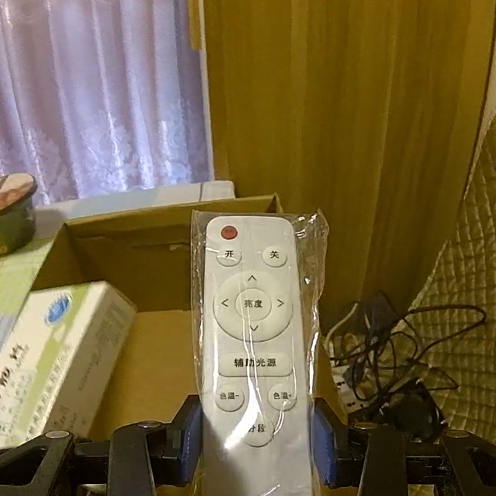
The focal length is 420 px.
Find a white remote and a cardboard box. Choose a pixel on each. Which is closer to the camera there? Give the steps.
White remote: at (255, 451), depth ≈ 12.6 cm
Cardboard box: at (52, 370), depth ≈ 16.3 cm
Comparison: 12.6 < 16.3
Answer: white remote
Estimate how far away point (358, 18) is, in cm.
52.6
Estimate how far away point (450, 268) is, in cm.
72.4
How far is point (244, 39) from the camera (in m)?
0.54
